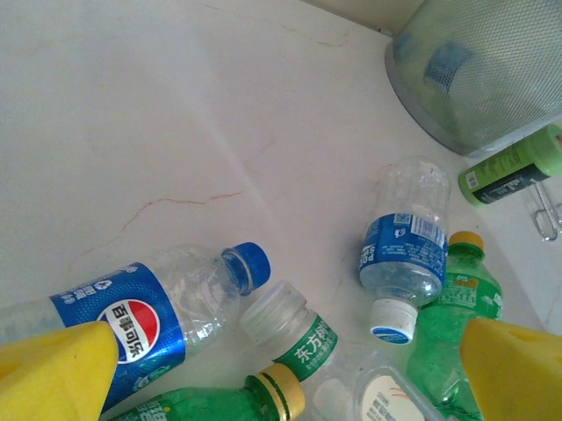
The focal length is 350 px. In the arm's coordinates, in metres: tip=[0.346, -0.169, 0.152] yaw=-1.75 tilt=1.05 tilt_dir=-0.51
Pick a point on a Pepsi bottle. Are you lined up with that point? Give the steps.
Pepsi bottle: at (149, 316)
Spot straight below the gripper: (173, 373)
Gap right in the image: about -0.026 m
Gap up in the image: about 0.019 m
Image right, in the arm's axes = (cos(yaw), sin(yaw)) = (cos(-1.75), sin(-1.75)) = (-0.178, -0.984)
Image up, in the arm's axes = (-sin(yaw), cos(yaw)) = (0.984, -0.178)
Move = gap right * image right + gap up * image up = -0.026 * (-0.178, -0.984) + 0.019 * (0.984, -0.178) = (0.023, 0.022) m
New position = tip + move = (0.346, -0.169) + (0.023, 0.022) = (0.369, -0.147) m
Length of the move = sqrt(0.023^2 + 0.022^2) = 0.032 m
Lined up (within 0.02 m)? 0.032 >= 0.02, so no
